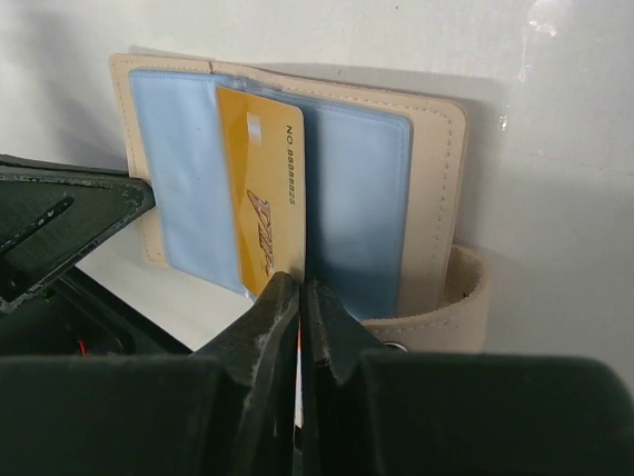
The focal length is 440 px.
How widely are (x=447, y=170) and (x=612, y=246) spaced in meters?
0.04

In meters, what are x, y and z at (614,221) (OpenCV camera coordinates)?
(0.072, -0.004, 0.106)

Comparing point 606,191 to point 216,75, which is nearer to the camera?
point 606,191

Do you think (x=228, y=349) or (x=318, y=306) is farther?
(x=318, y=306)

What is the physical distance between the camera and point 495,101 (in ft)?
0.36

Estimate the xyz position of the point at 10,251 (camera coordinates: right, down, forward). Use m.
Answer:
(-0.131, 0.006, 0.183)

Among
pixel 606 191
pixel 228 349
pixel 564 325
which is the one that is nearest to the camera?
pixel 228 349

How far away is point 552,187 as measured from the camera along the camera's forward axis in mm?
110

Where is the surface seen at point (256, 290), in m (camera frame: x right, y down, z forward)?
(-0.024, 0.021, 0.176)

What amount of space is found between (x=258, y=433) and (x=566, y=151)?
96 millimetres

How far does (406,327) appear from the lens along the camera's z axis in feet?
0.38

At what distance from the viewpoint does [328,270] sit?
147mm

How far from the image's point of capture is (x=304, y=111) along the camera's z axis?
12.8 centimetres

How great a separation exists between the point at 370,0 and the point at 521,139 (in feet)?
0.18

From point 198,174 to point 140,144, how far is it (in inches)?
1.43

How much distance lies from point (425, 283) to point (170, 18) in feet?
0.43

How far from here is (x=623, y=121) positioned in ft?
0.32

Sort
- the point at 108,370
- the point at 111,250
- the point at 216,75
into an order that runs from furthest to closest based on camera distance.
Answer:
the point at 111,250 > the point at 216,75 > the point at 108,370

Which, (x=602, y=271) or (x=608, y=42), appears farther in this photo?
(x=602, y=271)

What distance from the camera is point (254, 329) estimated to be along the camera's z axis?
3.60 inches

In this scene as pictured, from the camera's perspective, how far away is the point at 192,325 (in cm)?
24.9

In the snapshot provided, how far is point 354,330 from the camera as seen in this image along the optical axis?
92 millimetres

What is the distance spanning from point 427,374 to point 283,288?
0.09 meters
